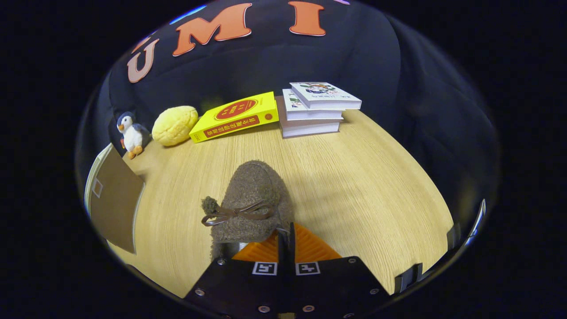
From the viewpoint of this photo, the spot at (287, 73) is 48.4 cm away.
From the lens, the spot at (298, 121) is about 35.3 cm away.
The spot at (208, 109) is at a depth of 54.9 cm.
